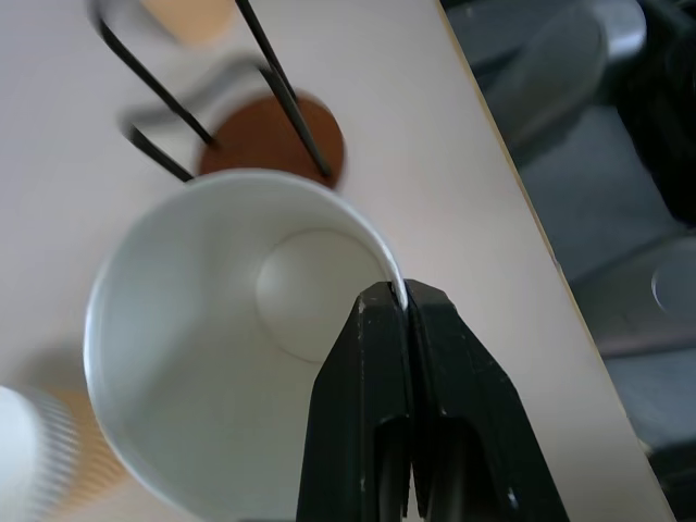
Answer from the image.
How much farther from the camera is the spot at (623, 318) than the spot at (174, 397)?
0.270 m.
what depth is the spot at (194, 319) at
0.131 m.
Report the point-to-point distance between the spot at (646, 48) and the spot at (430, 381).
0.407 m.
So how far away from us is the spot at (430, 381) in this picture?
0.064 m.
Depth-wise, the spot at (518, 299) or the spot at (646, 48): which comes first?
The spot at (518, 299).
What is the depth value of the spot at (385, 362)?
0.066 m.
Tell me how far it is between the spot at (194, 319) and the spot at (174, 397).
0.027 m.
